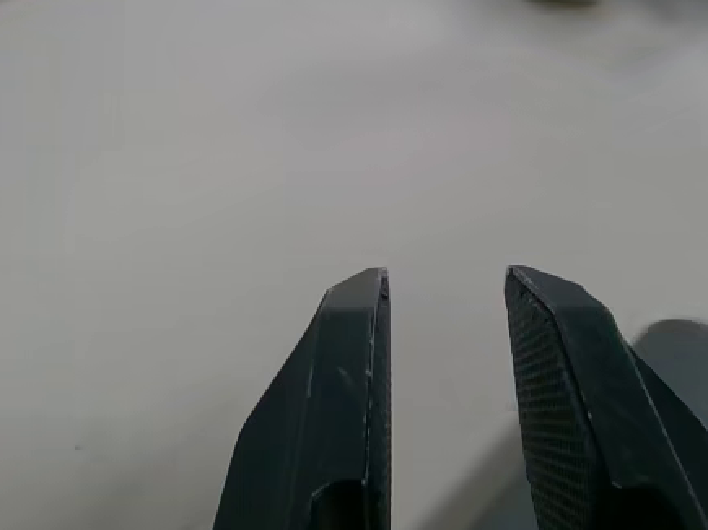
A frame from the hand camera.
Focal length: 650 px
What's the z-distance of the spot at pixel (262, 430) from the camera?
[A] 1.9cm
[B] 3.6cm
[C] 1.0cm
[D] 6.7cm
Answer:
D
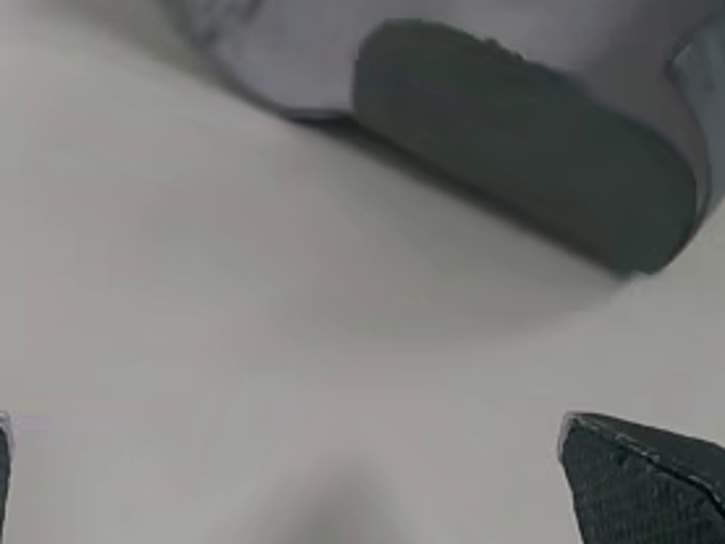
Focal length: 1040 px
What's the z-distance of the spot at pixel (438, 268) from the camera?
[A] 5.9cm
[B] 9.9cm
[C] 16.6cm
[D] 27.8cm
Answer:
C
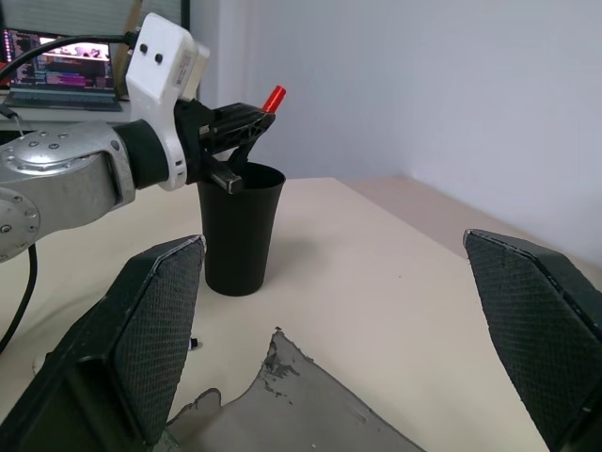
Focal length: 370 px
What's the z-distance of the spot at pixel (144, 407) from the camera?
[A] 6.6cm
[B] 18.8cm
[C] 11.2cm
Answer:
A
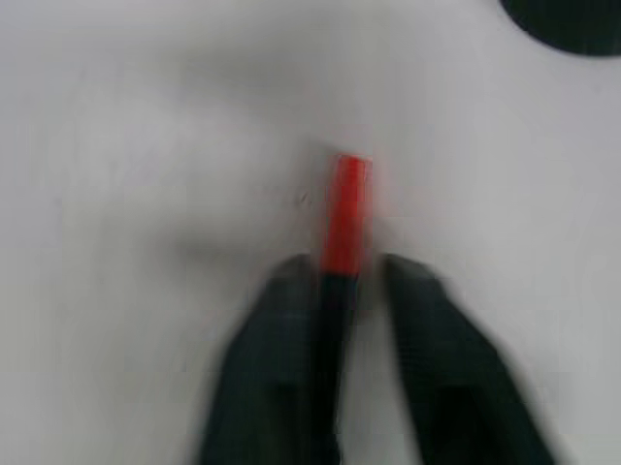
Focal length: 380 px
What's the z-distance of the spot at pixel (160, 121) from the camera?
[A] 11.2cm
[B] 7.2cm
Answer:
A
